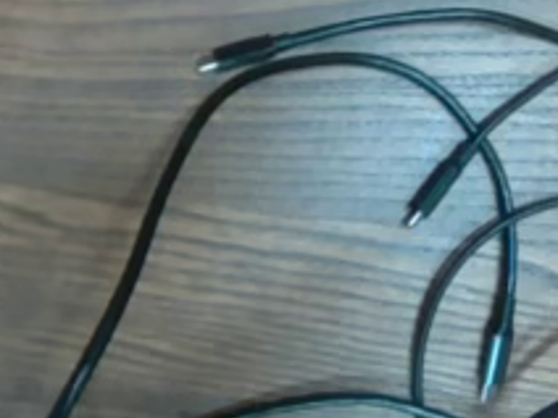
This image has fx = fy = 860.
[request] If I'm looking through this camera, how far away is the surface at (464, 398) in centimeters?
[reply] About 34 cm from the camera.
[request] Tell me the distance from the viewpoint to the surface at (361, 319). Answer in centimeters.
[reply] Roughly 34 cm.
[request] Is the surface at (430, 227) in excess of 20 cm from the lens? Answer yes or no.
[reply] Yes
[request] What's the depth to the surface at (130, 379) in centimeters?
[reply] About 34 cm from the camera.
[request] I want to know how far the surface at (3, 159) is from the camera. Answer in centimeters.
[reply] The surface at (3, 159) sits about 34 cm away.
